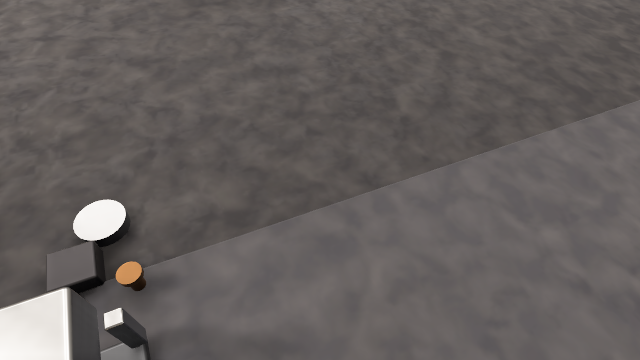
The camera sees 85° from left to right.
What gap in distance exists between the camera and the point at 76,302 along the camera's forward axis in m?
0.247

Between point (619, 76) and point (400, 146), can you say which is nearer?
point (400, 146)

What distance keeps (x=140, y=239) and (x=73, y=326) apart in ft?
0.754

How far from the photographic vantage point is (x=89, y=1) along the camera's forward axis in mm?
791

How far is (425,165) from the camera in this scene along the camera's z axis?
0.569m

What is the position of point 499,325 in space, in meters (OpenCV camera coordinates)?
(0.210, 0.170, 0.412)

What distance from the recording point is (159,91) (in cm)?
62.6

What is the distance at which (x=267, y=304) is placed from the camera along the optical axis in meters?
0.406

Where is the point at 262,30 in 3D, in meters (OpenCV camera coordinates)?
(-0.127, -0.329, 0.776)

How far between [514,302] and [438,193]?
0.564 ft

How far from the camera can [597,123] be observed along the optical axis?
65.8 centimetres

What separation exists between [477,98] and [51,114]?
75.4 cm

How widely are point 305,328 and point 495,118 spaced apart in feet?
1.688

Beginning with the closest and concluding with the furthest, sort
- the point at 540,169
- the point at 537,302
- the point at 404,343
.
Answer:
the point at 404,343 → the point at 537,302 → the point at 540,169

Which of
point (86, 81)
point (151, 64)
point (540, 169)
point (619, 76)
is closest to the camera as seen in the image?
point (540, 169)

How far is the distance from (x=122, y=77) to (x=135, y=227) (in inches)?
12.97

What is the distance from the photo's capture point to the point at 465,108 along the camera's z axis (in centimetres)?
66.6

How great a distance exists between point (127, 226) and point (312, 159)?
10.79 inches

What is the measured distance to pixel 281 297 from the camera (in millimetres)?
412

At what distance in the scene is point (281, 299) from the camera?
0.410 metres

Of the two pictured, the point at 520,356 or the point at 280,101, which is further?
the point at 280,101

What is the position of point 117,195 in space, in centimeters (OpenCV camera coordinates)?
(-28.1, 2.1, 48.8)

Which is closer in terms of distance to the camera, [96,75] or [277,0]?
[96,75]
